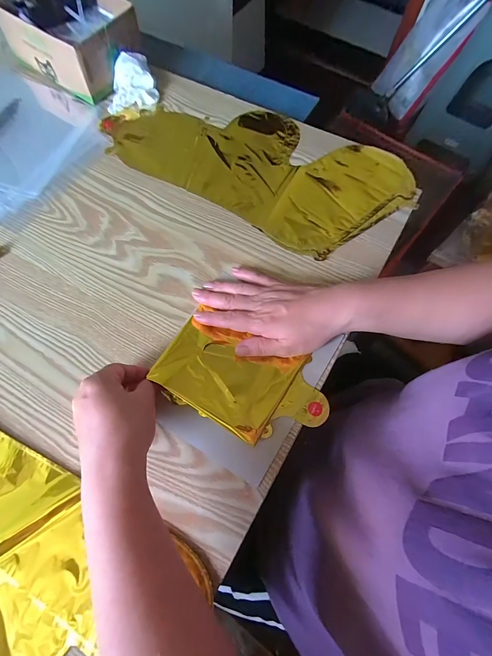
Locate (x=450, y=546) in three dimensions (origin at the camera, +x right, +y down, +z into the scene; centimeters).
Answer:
(10.0, 11.0, 14.7)

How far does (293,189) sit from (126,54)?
34.3cm

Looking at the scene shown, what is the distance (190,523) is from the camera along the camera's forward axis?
26.8 centimetres

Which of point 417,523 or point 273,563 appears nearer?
point 417,523

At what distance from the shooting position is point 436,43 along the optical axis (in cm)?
168.2

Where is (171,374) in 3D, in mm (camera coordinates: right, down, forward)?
(-79, 51, 313)

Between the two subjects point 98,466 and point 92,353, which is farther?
point 92,353

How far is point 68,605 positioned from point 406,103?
2253mm

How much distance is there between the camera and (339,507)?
9.90 inches

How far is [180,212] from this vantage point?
43.8cm

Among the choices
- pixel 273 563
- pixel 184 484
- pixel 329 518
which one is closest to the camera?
pixel 329 518

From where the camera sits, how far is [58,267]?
1.280ft

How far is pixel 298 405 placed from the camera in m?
0.323

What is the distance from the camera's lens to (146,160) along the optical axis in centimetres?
47.5

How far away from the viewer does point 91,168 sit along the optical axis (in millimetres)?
470

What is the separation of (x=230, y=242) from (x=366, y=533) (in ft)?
1.145

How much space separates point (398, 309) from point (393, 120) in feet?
6.332

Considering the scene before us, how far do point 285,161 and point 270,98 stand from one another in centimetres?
20.0

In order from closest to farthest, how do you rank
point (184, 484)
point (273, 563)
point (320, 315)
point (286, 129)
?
point (184, 484) < point (320, 315) < point (273, 563) < point (286, 129)

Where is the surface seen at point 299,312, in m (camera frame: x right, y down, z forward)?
(0.052, -0.012, 0.324)

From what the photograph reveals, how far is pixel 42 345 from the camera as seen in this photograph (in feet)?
1.121

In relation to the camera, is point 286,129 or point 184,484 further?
point 286,129

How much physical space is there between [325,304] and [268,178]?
24.3 centimetres
